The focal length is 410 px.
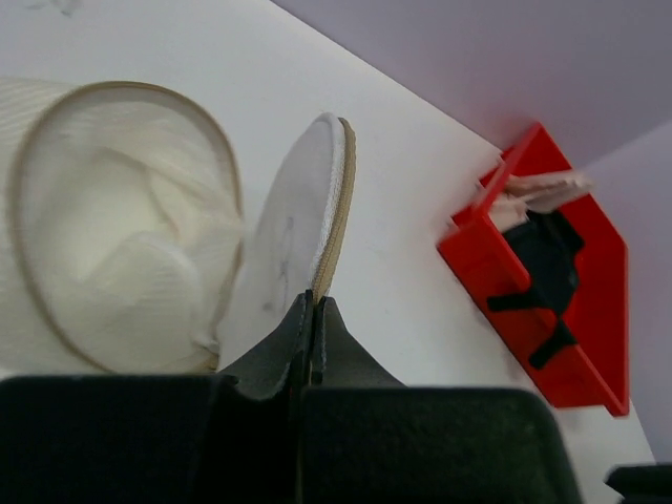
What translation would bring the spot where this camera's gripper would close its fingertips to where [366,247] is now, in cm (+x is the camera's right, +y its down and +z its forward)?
(3.9, -2.5, 26.4)

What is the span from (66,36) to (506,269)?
0.44 m

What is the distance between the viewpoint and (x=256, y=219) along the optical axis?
34.0 cm

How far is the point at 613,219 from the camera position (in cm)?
79.4

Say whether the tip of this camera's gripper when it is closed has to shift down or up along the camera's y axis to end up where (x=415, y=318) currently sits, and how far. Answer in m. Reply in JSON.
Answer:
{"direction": "down", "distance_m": 0.047}

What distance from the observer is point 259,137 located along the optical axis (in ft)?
1.25

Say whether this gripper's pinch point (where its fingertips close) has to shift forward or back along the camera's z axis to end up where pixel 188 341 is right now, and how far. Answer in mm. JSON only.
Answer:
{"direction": "forward", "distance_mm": 87}

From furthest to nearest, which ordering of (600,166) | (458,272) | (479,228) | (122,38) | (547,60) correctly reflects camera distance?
(600,166), (547,60), (458,272), (479,228), (122,38)

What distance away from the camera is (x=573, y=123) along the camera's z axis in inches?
29.01

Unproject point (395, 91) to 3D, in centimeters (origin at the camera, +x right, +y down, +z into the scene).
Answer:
(8.9, -23.7, 59.5)

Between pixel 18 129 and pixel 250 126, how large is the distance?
17.9 cm

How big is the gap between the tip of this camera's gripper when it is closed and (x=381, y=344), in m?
0.23

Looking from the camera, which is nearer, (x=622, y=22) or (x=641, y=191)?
(x=622, y=22)

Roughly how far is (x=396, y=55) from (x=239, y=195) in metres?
0.38

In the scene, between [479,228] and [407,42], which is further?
[407,42]

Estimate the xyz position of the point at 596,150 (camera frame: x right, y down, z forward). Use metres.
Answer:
(0.524, -0.208, 0.811)

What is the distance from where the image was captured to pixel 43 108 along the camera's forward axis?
26.5 centimetres

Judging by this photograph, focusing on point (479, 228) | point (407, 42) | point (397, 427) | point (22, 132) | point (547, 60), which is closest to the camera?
point (397, 427)

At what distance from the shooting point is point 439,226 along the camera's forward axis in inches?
20.38

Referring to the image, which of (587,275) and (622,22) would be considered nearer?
(622,22)

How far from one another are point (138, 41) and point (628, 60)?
68.6 cm

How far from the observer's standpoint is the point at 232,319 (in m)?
0.26

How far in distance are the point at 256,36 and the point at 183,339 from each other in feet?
1.16

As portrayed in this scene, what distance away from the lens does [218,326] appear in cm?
26.2

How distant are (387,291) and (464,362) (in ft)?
0.40

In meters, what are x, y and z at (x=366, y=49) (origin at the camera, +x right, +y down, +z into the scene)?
(0.045, -0.282, 0.562)

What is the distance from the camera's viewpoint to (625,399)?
0.46 meters
